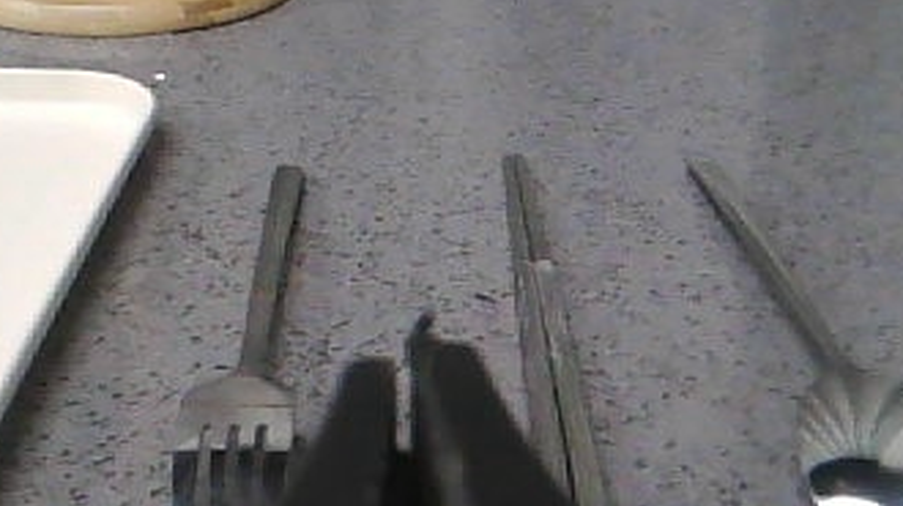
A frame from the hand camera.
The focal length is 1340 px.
Looking through the camera, which side of the shiny spoon handle located at [704, 170] does the fork located at [236, 417] sit on, left or right? Return JSON.
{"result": "left"}

If you stood behind the lens, would the fork located at [236, 417] be on your right compared to the shiny spoon handle located at [704, 170]? Return JSON.
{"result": "no"}

If you rotated this photo by 180 degrees, would the shiny spoon handle located at [704, 170] be the higher of the two, compared with the fork located at [236, 417]? Return JSON.
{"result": "no"}

